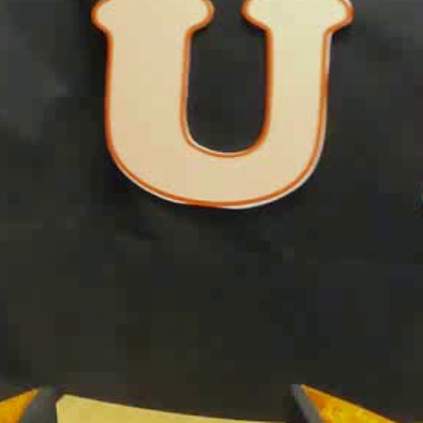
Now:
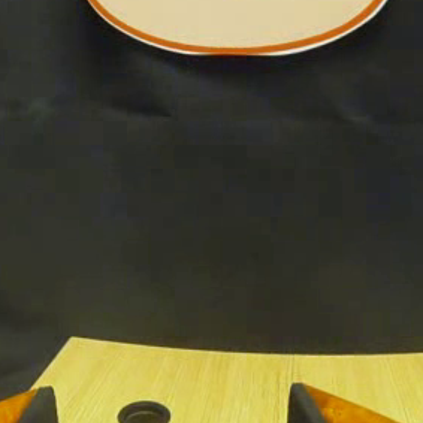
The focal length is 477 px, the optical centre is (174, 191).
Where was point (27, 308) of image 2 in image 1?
[39, 371]
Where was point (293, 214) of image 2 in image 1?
[239, 314]
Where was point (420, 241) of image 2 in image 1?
[330, 336]
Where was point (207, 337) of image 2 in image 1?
[171, 400]
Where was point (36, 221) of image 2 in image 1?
[55, 305]
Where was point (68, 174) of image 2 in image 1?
[83, 273]
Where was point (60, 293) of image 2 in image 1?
[65, 359]
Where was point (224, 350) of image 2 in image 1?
[184, 411]
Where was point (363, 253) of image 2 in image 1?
[288, 343]
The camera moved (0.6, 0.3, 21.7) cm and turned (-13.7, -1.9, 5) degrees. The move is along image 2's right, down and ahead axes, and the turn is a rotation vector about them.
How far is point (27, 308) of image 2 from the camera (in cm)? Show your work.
Same point in image 1: (39, 371)
Lens distortion: too large to triangulate
Depth by eye: about 56.1 cm
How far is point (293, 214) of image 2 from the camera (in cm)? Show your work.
Same point in image 1: (239, 314)
Lens distortion: too large to triangulate
Depth by eye: about 46.4 cm
